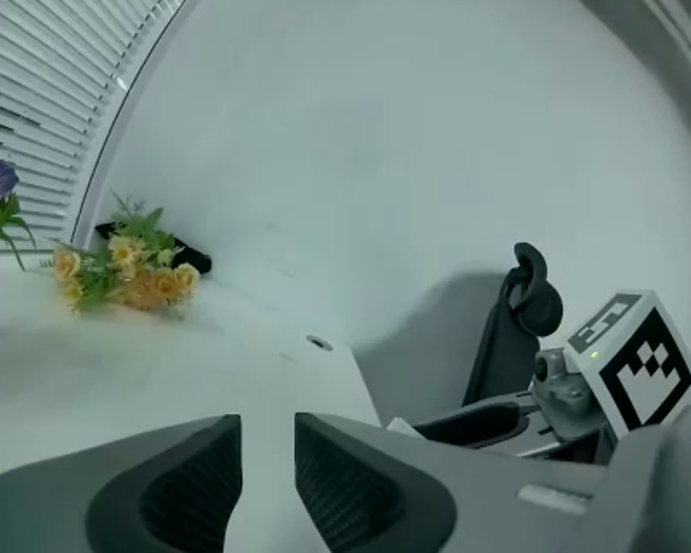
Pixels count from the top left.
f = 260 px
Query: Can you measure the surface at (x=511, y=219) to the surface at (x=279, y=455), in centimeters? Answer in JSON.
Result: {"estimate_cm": 83.9}
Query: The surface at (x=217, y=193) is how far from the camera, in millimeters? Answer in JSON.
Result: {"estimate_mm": 625}
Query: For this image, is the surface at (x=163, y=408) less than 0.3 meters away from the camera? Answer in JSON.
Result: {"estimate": true}
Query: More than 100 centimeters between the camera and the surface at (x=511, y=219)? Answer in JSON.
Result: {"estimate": false}
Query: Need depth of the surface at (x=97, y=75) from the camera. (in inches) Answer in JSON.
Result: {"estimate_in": 10.0}
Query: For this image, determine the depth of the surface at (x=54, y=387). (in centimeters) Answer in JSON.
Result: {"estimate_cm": 10.7}
